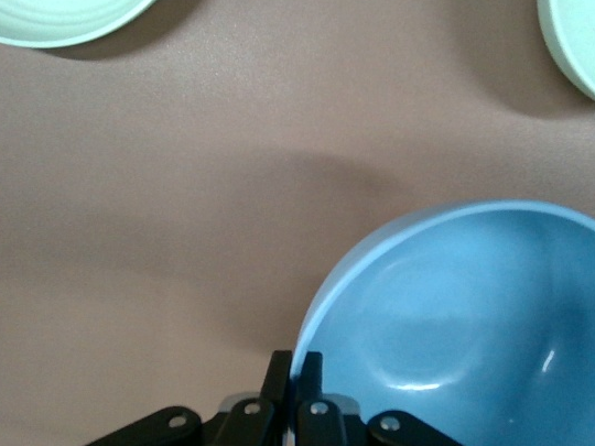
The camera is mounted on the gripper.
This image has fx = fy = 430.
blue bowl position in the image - [495, 335]
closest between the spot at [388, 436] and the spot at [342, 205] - The spot at [388, 436]
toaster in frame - No
